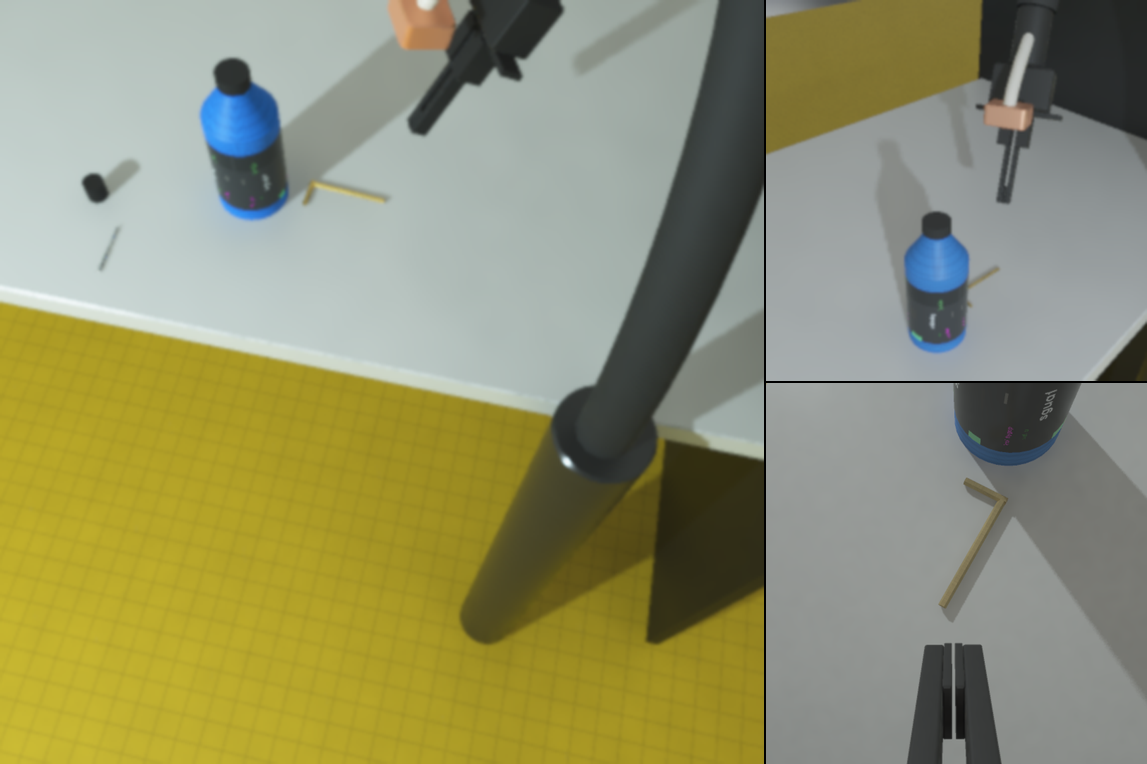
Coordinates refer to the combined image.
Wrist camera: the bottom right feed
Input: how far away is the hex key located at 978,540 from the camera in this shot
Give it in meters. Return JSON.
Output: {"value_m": 0.204}
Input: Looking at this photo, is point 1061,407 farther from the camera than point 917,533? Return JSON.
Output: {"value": false}
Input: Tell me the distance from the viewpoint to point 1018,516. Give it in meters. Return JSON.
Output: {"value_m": 0.211}
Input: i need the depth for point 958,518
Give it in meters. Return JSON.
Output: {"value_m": 0.212}
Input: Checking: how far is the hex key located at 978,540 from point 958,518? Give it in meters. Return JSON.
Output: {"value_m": 0.020}
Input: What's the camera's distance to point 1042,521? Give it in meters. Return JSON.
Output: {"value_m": 0.210}
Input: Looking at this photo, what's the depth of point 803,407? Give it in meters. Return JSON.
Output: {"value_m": 0.230}
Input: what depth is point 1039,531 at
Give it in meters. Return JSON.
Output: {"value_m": 0.209}
